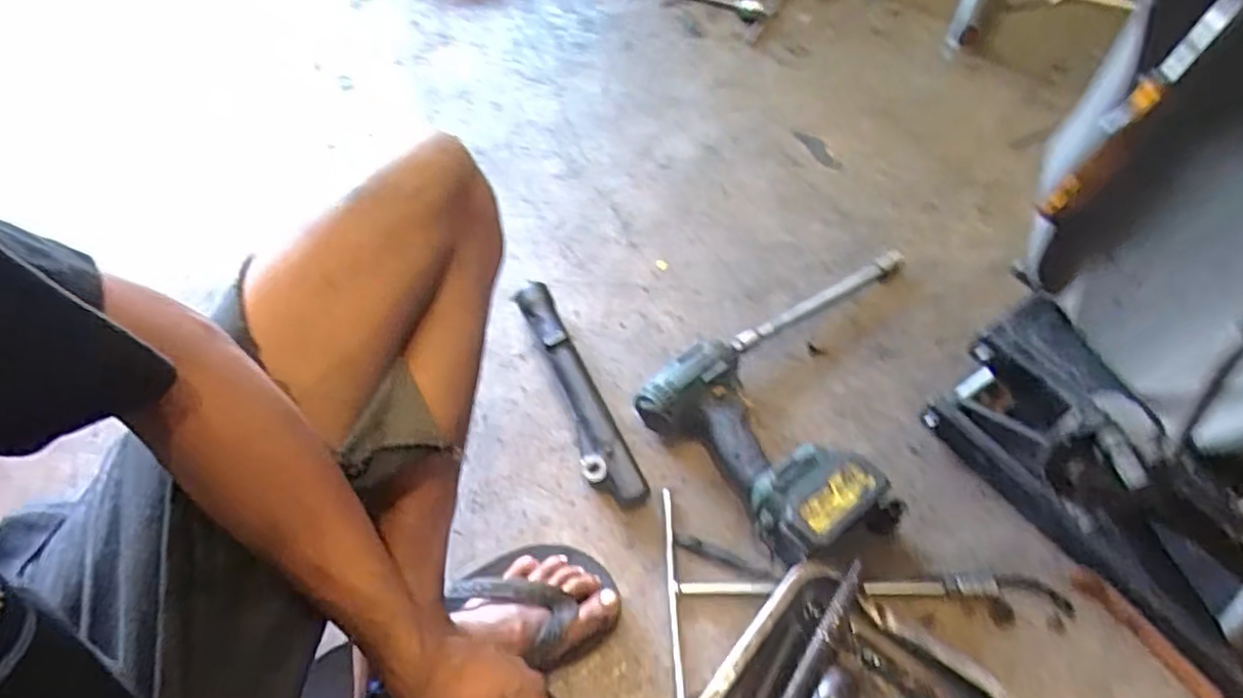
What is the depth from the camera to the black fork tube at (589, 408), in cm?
76.7
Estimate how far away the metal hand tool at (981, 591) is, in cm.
65.8
